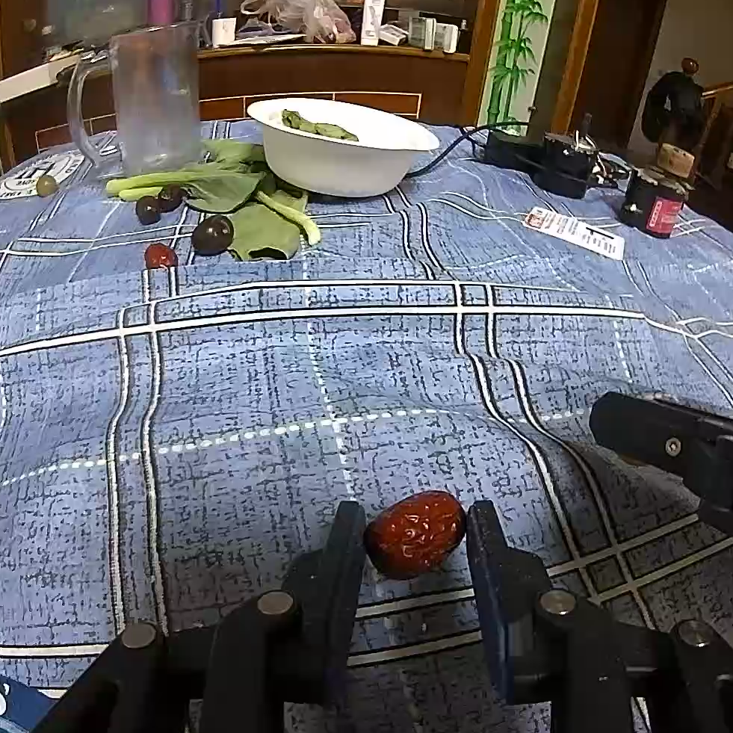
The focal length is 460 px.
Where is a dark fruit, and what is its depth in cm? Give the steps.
Pixel: (412, 536)
Edges: (397, 502), (436, 567)
Span in the image = √((436 - 397)² + (567 - 502)²) = 76 px
Real span ≈ 2.0 cm
Depth = focal length · real span / span in the image = 460 · 2.0 / 76 = 12.1 cm
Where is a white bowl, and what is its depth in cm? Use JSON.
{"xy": [370, 165], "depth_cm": 28.8}
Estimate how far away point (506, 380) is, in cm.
20.1
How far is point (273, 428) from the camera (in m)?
0.166
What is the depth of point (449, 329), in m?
0.217
